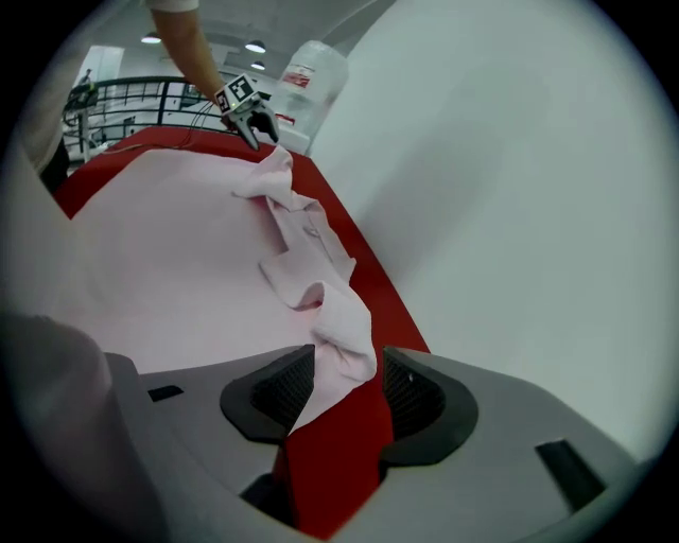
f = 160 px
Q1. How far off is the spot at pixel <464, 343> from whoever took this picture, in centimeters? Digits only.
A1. 23.2

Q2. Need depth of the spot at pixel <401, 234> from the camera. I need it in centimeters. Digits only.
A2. 34.5

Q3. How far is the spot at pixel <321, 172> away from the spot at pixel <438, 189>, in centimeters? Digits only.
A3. 52.0

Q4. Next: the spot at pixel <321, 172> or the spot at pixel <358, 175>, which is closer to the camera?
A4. spot at pixel <358, 175>

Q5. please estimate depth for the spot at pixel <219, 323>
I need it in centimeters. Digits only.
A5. 11.7

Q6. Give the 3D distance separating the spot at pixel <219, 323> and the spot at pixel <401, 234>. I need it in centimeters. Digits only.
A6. 35.1

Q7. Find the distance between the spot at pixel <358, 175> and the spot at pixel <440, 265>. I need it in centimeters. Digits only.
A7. 36.7

